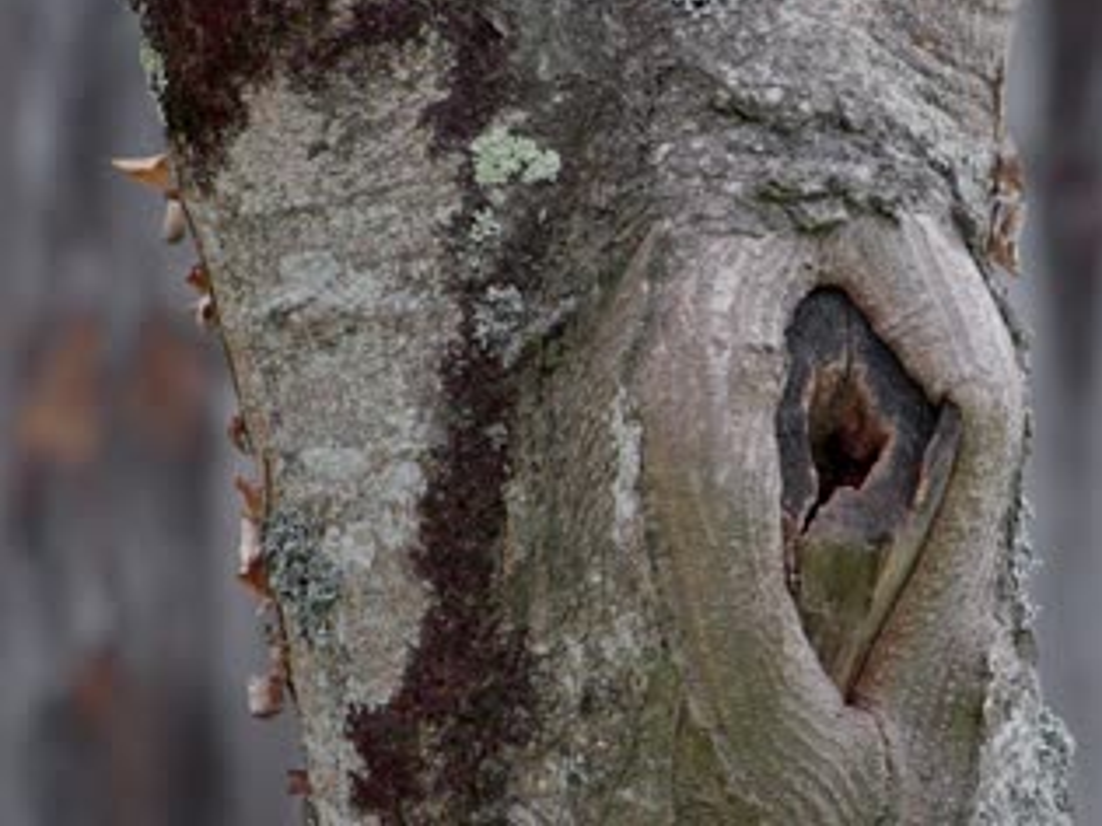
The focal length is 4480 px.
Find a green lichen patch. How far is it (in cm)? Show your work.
Pixel: (302, 575)
Edge pixels: (281, 516), (323, 642)
Apparent span = sqrt((323 - 281)^2 + (642 - 516)^2) = 133 px
Actual span: about 3.4 cm
Depth = focal length * actual span / apparent span = 4480 * 3.4 / 133 = 114.5 cm
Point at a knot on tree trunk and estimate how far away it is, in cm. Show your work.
Pixel: (855, 477)
Edge pixels: (841, 292), (848, 694)
Apparent span = sqrt((848 - 841)^2 + (694 - 292)^2) = 402 px
Actual span: about 9.8 cm
Depth = focal length * actual span / apparent span = 4480 * 9.8 / 402 = 109.2 cm
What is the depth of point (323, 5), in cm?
112.2
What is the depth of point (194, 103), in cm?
114.1
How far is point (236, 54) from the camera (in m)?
1.132
